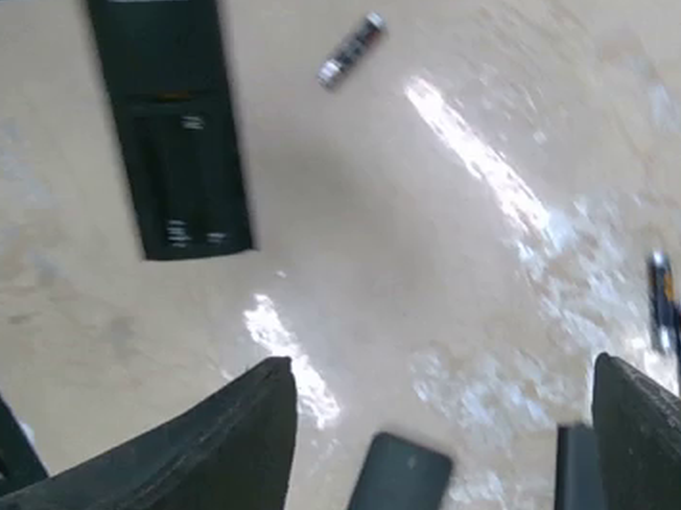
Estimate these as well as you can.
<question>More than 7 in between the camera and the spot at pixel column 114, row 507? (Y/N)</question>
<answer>N</answer>
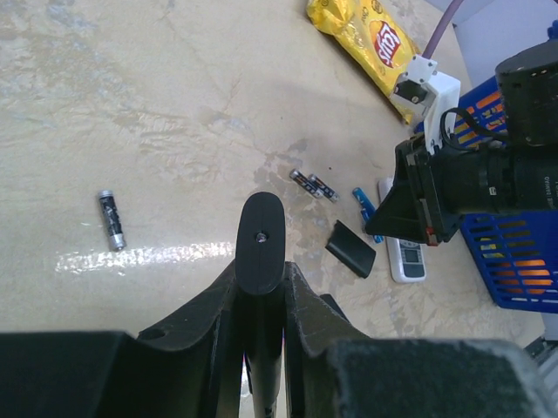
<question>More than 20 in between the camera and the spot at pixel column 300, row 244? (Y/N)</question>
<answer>N</answer>
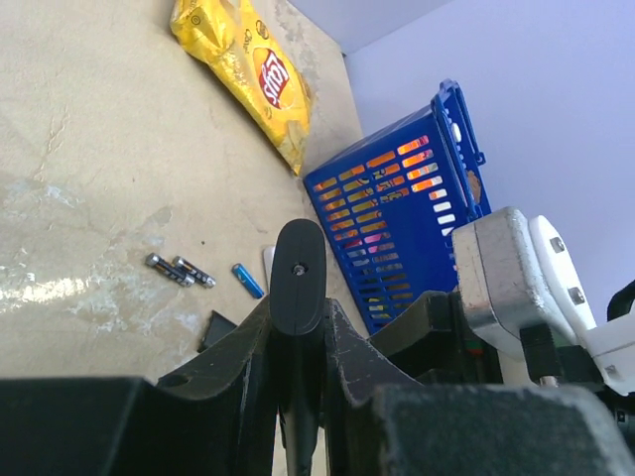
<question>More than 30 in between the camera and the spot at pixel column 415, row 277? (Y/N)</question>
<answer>N</answer>
